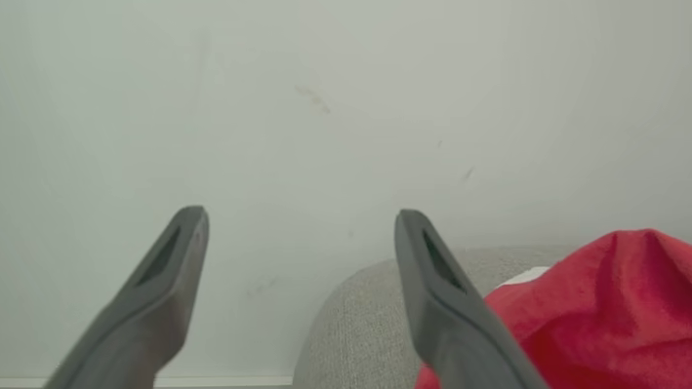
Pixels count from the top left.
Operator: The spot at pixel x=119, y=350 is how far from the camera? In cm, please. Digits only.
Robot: 7.0
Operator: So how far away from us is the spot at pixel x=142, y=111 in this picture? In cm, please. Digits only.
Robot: 45.1
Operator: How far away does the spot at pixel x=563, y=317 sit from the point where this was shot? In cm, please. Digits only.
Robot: 18.5
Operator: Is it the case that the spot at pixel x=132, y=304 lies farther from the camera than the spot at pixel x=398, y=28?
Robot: no
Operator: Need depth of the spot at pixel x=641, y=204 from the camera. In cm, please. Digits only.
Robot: 54.1
